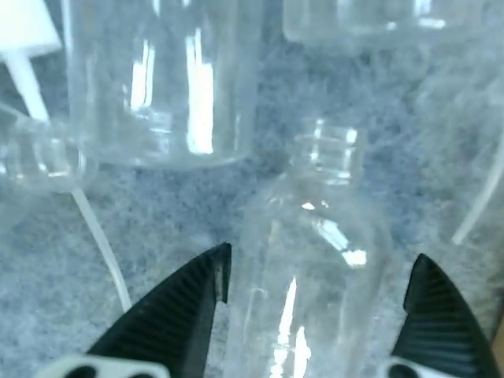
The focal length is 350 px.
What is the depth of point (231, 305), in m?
0.13
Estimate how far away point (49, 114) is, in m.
0.11
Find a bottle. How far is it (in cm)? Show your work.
Pixel: (310, 259)
Opposite edges: (241, 239), (381, 275)
Apparent size = sqrt((381 - 241)**2 + (275 - 239)**2) = 145 px
True size ~ 5.3 cm
Distance from the camera = focal length * true size / apparent size = 350 * 5.3 / 145 = 12.8 cm
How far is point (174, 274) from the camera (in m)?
0.10
